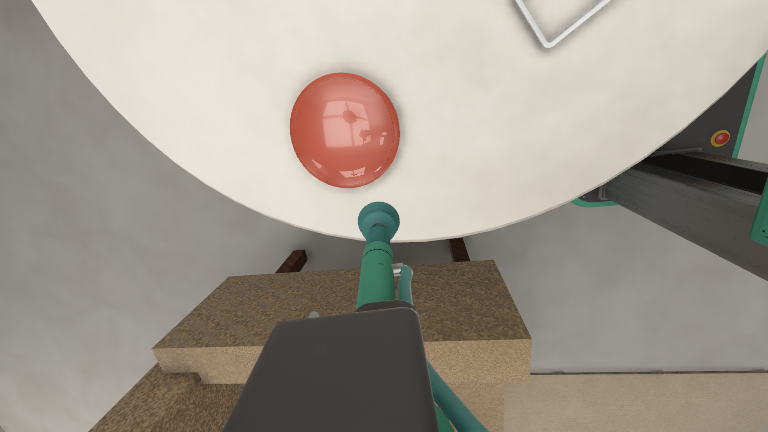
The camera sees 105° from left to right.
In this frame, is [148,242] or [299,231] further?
[148,242]

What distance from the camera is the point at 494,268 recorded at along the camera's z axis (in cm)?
87.1

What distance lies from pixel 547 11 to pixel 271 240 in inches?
54.03

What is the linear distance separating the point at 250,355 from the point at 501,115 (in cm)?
74.9

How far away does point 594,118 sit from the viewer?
45.7 cm

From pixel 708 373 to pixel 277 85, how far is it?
88.78 inches

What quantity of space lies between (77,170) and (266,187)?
155.1 cm

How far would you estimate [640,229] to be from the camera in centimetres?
125.6

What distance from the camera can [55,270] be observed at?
1.684 meters

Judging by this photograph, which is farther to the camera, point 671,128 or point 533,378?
point 533,378

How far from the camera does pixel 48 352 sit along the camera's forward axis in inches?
76.77

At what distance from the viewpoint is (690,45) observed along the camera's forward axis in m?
0.412

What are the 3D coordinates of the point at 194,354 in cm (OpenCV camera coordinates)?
(-46.8, 34.2, 73.1)

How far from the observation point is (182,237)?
1513mm

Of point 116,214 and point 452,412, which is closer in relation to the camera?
point 452,412

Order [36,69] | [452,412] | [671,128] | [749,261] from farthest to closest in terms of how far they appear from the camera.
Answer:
[36,69] → [749,261] → [671,128] → [452,412]

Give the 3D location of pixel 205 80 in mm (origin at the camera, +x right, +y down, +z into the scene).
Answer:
(-300, -228, 497)

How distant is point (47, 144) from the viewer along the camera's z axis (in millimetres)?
1402

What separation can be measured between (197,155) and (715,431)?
2681 mm

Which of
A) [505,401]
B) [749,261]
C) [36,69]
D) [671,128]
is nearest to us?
[671,128]

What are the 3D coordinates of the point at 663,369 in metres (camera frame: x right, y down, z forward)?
(1.413, 0.776, 1.498)

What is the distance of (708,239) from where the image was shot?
60.9 centimetres

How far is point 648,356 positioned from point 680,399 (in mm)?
335
